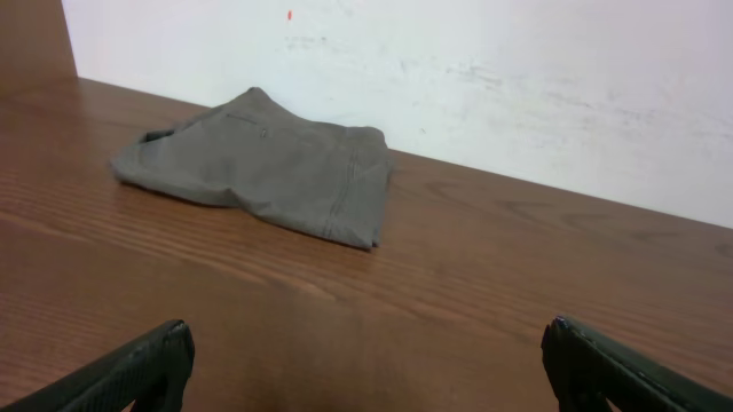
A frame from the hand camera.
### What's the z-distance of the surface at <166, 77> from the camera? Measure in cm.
58.4 centimeters

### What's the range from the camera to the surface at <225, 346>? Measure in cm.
26.5 centimeters

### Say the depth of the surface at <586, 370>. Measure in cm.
7.6 centimeters

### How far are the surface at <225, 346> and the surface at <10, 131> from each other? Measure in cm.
41.4 centimeters

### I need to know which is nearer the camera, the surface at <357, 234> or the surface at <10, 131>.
the surface at <357, 234>

